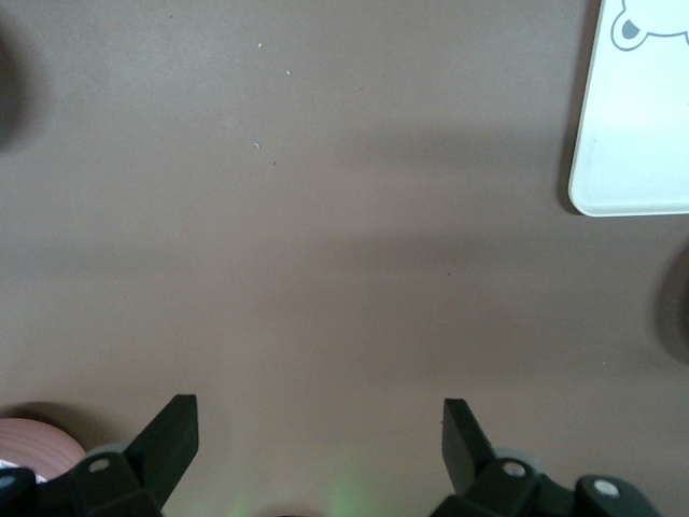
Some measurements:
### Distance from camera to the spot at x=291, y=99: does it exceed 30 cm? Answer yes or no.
yes

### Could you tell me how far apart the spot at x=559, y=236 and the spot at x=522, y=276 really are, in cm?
5.7

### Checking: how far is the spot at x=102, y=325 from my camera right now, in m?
0.454

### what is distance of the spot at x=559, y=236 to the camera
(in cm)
44.5

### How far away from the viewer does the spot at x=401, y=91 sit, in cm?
38.4

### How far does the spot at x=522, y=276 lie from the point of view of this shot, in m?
0.460

